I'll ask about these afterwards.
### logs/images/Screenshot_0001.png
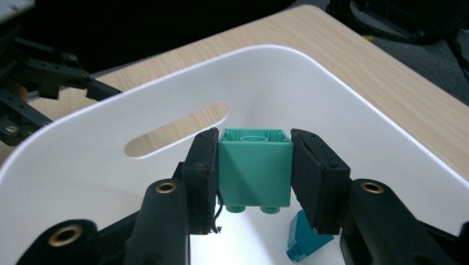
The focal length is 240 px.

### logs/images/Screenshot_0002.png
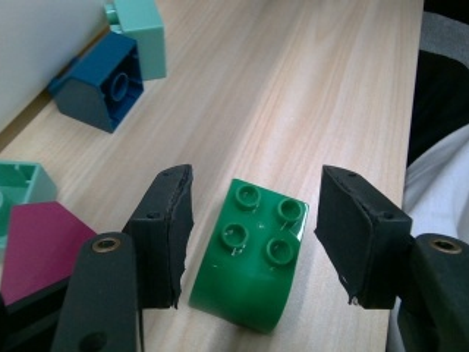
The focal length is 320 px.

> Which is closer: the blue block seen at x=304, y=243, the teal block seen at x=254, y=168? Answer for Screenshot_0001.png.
the teal block
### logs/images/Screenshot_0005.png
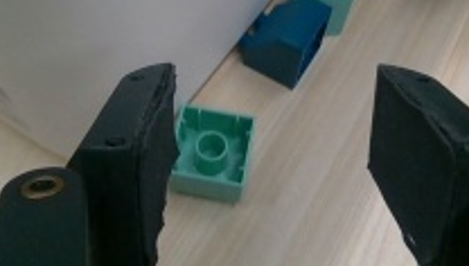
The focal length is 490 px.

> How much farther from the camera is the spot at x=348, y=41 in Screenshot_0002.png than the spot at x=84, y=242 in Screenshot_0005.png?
0.149 m
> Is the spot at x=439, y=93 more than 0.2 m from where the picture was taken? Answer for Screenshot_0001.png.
yes
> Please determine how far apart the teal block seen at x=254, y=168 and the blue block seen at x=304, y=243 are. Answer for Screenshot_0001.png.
0.127 m
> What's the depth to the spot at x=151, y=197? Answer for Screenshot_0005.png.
0.083 m
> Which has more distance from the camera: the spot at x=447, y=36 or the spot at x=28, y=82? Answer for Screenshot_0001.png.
the spot at x=447, y=36
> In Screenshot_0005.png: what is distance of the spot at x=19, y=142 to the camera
0.220 m
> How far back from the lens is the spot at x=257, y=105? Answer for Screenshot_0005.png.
0.235 m
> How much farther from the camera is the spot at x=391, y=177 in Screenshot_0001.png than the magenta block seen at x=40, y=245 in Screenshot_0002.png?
0.038 m
